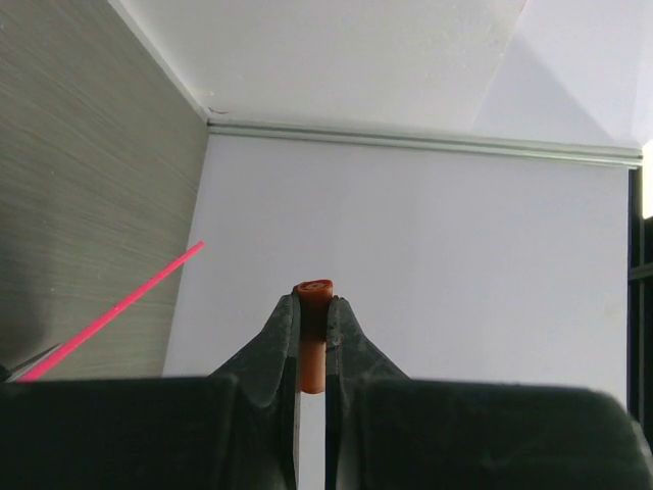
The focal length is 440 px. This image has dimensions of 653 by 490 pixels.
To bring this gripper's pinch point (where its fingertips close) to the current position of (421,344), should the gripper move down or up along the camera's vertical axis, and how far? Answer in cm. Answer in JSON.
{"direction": "down", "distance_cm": 18.5}

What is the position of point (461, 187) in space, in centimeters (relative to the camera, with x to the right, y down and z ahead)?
(29.3, -12.5, 96.2)

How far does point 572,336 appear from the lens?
0.883 m

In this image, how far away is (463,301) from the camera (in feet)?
3.004

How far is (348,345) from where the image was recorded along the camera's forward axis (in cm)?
9.3

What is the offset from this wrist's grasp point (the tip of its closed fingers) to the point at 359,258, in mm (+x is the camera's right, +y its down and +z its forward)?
(76, 11, 805)

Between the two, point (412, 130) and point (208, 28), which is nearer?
point (208, 28)

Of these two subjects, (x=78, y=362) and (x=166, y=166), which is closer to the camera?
(x=78, y=362)

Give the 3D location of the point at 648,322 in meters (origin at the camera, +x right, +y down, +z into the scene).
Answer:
(1.813, 0.434, 2.491)

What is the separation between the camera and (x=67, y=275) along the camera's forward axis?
595 millimetres

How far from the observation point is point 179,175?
2.898 feet

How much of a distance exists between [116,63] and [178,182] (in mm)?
274

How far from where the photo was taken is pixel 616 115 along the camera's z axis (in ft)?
2.656

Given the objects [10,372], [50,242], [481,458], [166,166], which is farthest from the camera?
[166,166]

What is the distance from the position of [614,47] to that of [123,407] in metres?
0.810

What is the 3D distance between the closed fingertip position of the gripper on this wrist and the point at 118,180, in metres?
0.638

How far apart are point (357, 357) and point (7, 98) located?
1.832ft

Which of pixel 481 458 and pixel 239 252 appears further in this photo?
pixel 239 252

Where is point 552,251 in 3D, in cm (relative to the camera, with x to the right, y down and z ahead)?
(46.8, 1.4, 91.9)

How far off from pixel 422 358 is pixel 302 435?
33.38 inches

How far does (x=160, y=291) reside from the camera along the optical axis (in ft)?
2.841

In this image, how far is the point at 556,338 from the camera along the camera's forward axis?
0.885m

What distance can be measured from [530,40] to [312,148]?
1.634ft

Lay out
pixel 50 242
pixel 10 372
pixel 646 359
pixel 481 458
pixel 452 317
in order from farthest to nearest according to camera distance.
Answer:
pixel 646 359 > pixel 452 317 > pixel 50 242 > pixel 10 372 > pixel 481 458

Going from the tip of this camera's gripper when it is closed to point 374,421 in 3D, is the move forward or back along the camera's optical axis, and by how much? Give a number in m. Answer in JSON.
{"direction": "back", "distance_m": 0.117}

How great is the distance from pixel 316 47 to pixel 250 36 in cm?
10.9

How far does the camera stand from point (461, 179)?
0.966 metres
